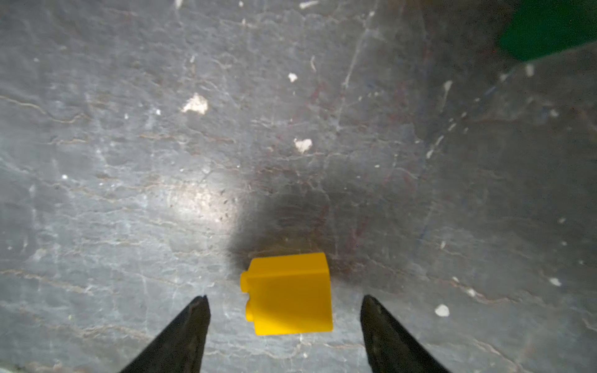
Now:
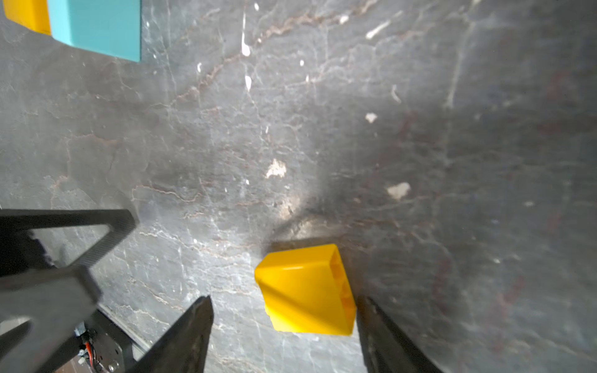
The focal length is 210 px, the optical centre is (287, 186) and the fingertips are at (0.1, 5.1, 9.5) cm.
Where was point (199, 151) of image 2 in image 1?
[93, 60]
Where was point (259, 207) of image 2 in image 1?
[168, 143]
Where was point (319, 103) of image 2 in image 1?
[251, 49]
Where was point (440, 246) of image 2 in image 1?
[324, 193]
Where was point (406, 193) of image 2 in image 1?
[308, 148]
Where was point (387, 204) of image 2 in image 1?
[293, 155]
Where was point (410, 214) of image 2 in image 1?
[309, 166]
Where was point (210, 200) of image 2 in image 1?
[99, 126]
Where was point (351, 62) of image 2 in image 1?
[285, 22]
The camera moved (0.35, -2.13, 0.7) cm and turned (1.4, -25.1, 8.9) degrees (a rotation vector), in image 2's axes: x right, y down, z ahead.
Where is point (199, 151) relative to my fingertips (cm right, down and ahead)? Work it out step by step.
Same point in image 1: (93, 60)
Lens distortion: small, but non-square pixels can throw off triangulation
Estimated depth ≈ 11.7 cm
Right of the camera ≈ -4.9 cm
Down from the camera ≈ -1.8 cm
From the fingertips = (right, down, depth) - fingertips = (-4.9, -1.8, 11.7) - (0.1, 5.1, 9.5) = (-5.0, -6.9, 2.2) cm
Would closing now pinch that exact spot? no
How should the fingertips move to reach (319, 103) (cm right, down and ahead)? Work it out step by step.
Same point in image 1: (251, 49)
Lens distortion: small, but non-square pixels can throw off triangulation
Estimated depth ≈ 8.3 cm
Right of the camera ≈ 1.3 cm
Down from the camera ≈ -3.1 cm
From the fingertips = (right, down, depth) - fingertips = (1.3, -3.1, 8.3) - (0.1, 5.1, 9.5) = (1.2, -8.2, -1.2) cm
Would closing now pinch that exact spot? no
